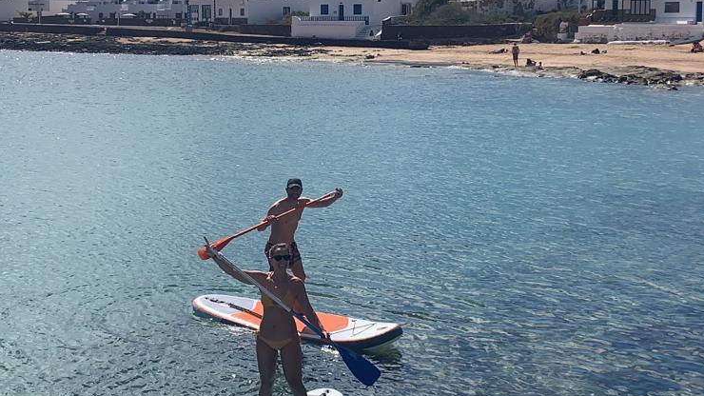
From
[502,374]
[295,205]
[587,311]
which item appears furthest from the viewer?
[587,311]

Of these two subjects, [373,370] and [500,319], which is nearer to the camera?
[373,370]

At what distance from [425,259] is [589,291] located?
3886mm

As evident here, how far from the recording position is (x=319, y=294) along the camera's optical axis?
62.2ft

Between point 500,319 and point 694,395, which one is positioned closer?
point 694,395

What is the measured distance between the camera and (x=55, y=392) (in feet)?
47.7

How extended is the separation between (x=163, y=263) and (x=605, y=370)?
10.1 m

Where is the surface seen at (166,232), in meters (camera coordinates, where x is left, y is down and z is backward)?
(4.55, 0.83, -24.33)

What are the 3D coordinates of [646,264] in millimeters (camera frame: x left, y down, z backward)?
(-6281, 1393, -21289)

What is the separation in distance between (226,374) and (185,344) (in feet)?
5.15

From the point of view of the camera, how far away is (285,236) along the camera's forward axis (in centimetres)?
1221

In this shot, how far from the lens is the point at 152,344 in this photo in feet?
53.9

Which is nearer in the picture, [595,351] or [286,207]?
[286,207]

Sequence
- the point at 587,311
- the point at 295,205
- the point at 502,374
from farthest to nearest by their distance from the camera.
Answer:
the point at 587,311, the point at 502,374, the point at 295,205

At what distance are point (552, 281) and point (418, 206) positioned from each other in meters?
8.11

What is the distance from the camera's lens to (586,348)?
16.2 m

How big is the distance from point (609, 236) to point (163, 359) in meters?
12.3

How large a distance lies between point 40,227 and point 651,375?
1610cm

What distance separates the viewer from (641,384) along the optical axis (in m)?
14.8

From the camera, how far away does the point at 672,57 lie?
7297 centimetres

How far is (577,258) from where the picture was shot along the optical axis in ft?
71.2

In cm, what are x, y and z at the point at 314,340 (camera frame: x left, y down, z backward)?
(61, 228, -1621)

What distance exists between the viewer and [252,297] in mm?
18652
